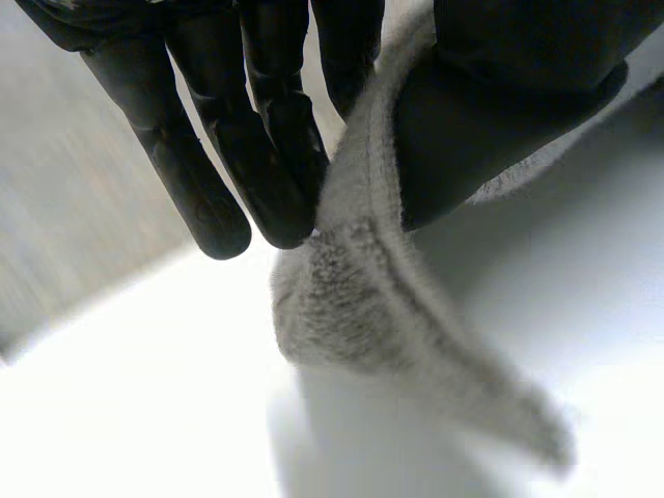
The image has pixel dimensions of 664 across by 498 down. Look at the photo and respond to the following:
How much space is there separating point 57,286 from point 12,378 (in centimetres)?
13.4

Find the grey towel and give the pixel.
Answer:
[353, 301]

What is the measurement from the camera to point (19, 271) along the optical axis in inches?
22.52

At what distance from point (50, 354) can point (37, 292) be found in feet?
0.361

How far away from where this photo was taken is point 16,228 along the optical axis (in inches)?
21.88

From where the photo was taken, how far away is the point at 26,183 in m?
0.543

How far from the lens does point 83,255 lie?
59.3cm

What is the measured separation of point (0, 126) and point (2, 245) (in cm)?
16.0

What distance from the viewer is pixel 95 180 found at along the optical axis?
569 mm

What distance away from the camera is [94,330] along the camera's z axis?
1.749ft

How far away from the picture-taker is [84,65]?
0.524 meters

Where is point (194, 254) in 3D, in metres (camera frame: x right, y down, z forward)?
(-0.210, 0.003, 0.617)

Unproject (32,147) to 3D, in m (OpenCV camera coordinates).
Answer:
(-0.397, -0.139, 0.534)

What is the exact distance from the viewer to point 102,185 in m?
0.573

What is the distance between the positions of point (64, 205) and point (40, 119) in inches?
4.53
